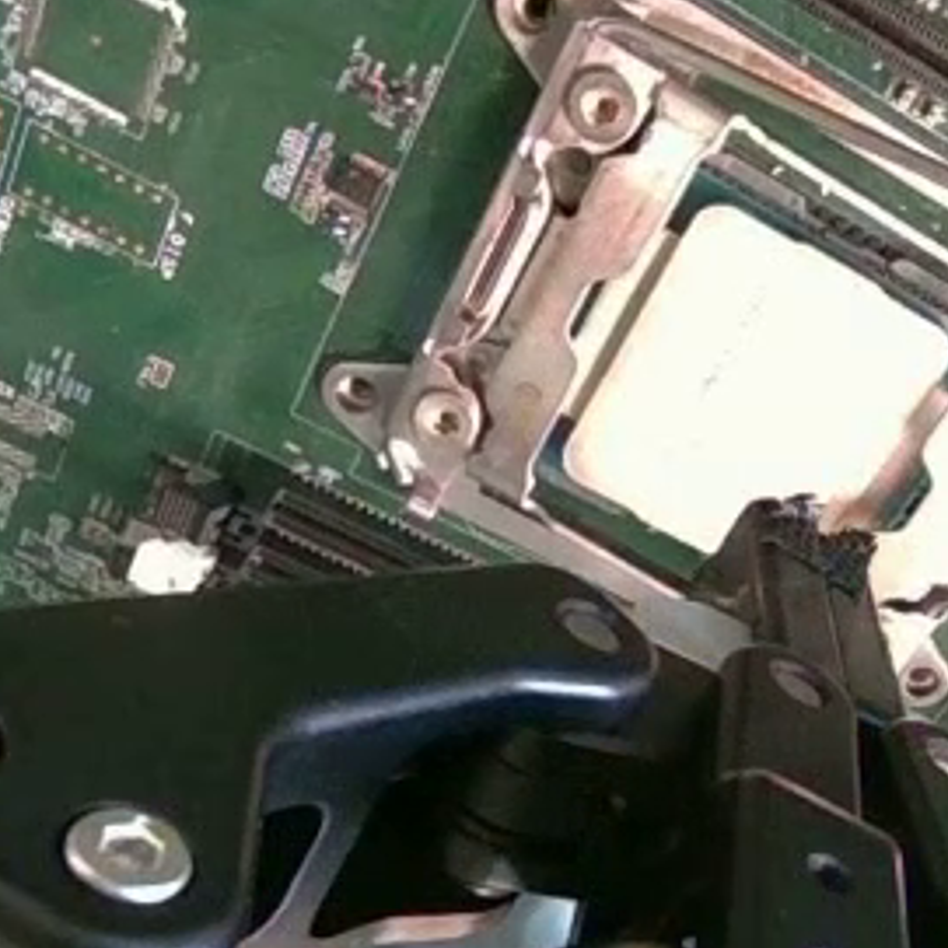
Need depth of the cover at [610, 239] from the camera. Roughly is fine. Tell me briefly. Looks like 173 millimeters.
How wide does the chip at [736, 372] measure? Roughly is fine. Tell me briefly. About 38 millimeters, judging by the image.
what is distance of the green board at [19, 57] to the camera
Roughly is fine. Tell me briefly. Roughly 170 millimeters.
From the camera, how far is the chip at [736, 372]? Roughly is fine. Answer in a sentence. I'd say 180 millimeters.
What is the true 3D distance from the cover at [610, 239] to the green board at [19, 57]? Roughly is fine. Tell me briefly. ~77 millimeters
